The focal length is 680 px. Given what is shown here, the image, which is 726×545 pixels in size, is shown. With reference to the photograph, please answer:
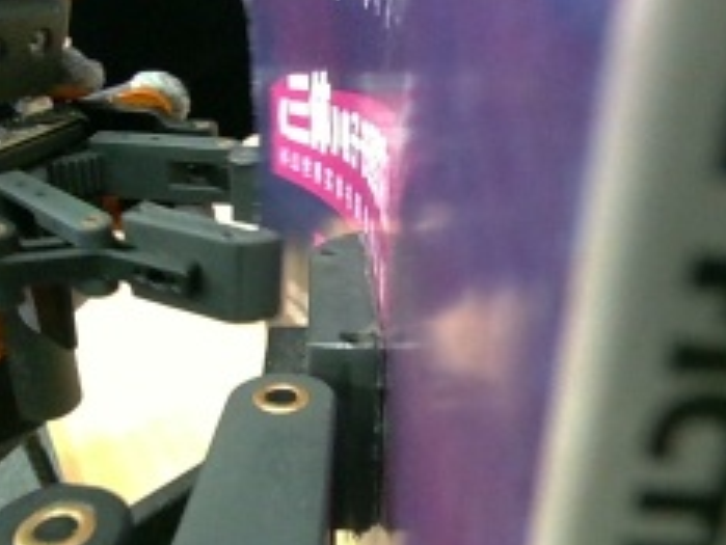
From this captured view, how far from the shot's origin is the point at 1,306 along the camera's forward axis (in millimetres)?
168

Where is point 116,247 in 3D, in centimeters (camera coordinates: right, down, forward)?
(-6.2, -0.6, 16.7)

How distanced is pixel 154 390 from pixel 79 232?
0.25 meters

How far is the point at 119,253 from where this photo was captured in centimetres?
16.4

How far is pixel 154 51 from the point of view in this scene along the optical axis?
4.438ft

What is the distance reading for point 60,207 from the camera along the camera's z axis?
173mm

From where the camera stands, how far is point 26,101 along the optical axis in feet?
0.72

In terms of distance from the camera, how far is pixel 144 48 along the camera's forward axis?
133.4 centimetres

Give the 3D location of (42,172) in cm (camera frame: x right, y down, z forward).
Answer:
(-10.0, -3.1, 20.4)

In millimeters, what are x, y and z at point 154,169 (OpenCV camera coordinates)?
(-68, -33, 216)

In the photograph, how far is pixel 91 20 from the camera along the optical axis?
4.058ft

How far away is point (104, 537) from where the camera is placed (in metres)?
0.06

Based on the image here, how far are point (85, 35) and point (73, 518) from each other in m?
1.36

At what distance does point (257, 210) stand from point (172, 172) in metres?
0.04

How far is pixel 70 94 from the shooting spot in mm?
236
